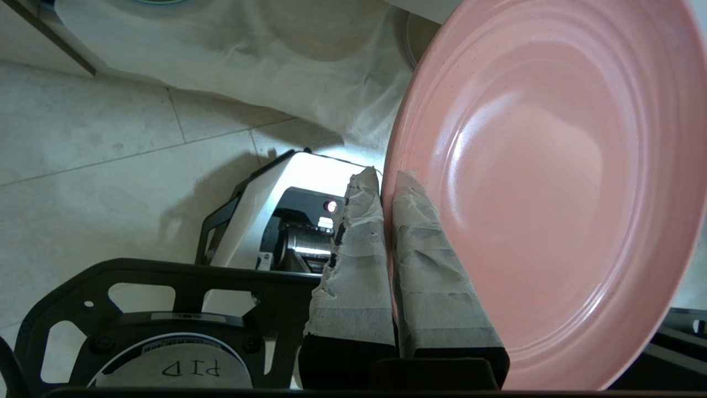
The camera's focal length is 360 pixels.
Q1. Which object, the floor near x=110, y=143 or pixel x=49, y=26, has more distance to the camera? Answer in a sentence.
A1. It would be the floor near x=110, y=143.

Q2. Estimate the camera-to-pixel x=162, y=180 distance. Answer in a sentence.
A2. The camera is 986 millimeters from pixel x=162, y=180.

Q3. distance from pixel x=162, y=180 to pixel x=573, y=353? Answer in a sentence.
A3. It comes to 1040 millimeters.

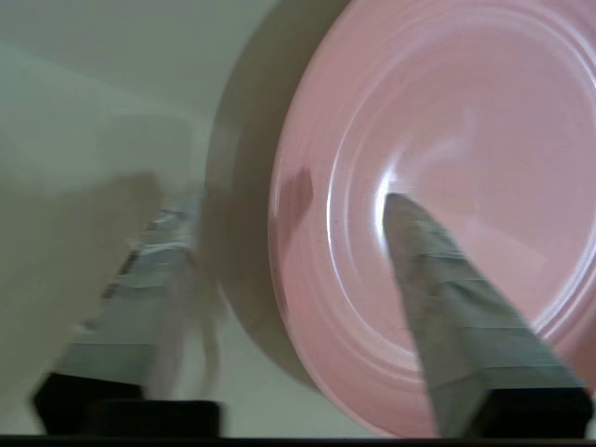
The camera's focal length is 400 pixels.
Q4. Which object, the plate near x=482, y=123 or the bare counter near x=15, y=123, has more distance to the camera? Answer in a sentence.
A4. It would be the plate.

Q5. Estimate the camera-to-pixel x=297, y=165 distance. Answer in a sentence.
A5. The camera is 141 millimeters from pixel x=297, y=165.

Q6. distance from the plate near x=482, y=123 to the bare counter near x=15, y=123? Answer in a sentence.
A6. It comes to 172 millimeters.

